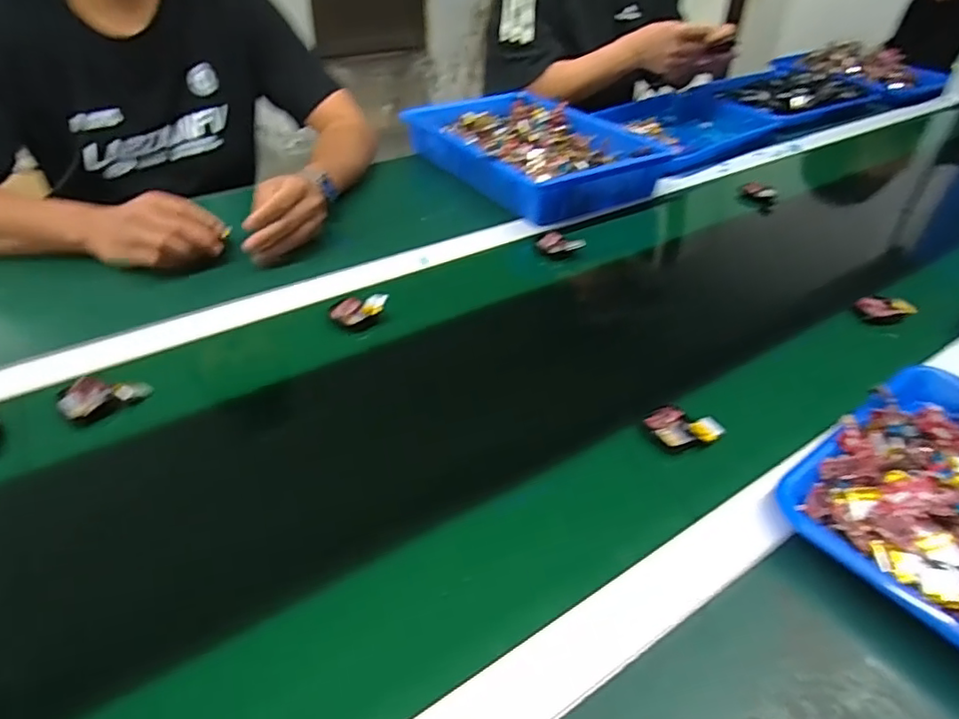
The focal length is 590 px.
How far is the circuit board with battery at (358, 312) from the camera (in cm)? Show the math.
Edges: (328, 316), (384, 309)
Actual size ≈ 5.7 cm
Size in pixels = √((384 - 328)² + (316 - 309)²) = 56 px
Distance from the camera = focal length · actual size / size in pixels = 590 · 5.7 / 56 = 60.1 cm
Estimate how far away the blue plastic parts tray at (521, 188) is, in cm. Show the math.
Edges: (404, 111), (641, 199)
Actual size ≈ 38.2 cm
Size in pixels = √((641 - 404)² + (199 - 111)²) = 253 px
Distance from the camera = focal length · actual size / size in pixels = 590 · 38.2 / 253 = 89.1 cm
